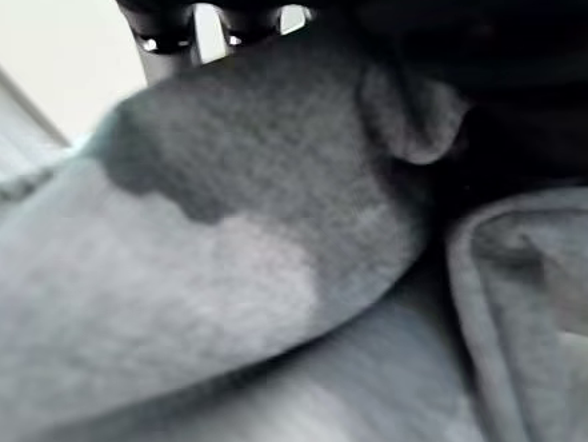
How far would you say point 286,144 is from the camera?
8.3cm

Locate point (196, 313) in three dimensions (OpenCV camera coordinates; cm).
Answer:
(-1.7, 1.7, 7.6)

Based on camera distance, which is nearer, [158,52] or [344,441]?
[344,441]

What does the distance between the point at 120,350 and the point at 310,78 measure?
0.203 feet

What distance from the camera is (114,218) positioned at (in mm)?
75

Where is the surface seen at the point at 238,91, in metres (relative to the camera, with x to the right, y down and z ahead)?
(-0.011, -0.026, 0.085)

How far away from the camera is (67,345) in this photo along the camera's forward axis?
72mm

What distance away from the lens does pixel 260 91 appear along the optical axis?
0.281 feet

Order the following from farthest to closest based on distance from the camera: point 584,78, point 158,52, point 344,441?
point 158,52
point 344,441
point 584,78

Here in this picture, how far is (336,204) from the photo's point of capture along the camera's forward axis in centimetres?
8.1

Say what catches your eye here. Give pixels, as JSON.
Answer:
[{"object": "grey garment", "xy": [242, 315]}]

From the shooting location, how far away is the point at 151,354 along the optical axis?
2.93 inches

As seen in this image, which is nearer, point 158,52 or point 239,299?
point 239,299

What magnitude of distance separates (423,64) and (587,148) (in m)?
0.031

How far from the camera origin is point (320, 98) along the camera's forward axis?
8.4 centimetres

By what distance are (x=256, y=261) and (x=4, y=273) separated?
4.1 cm

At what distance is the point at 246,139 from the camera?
0.273 feet
